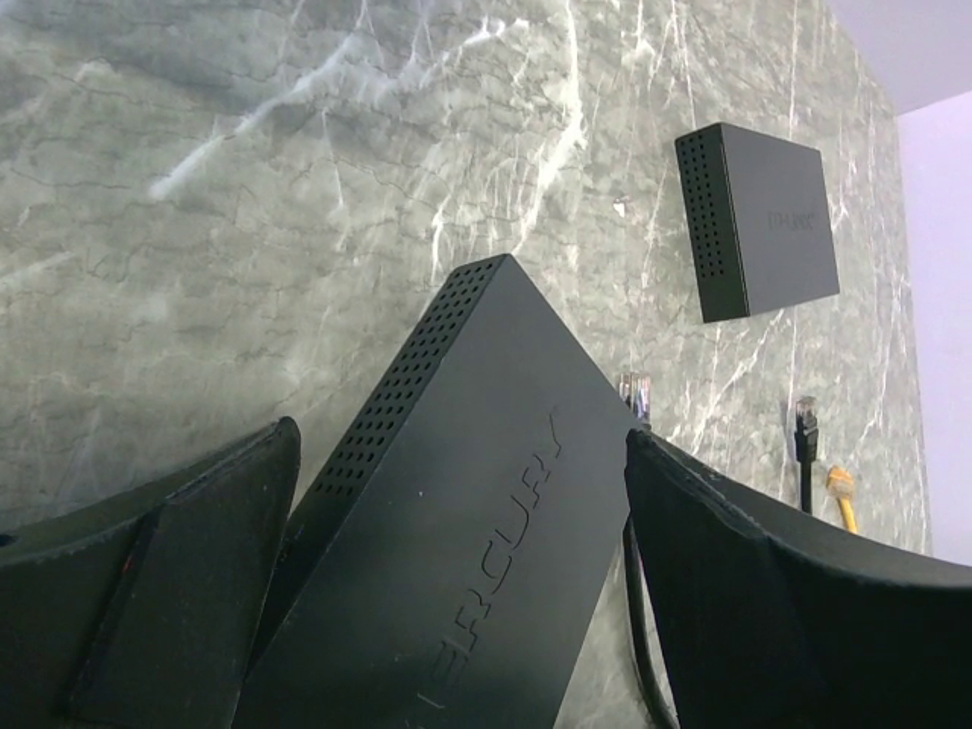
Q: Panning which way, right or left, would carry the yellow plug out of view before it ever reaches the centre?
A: Left
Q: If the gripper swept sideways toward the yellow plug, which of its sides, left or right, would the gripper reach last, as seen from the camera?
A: Right
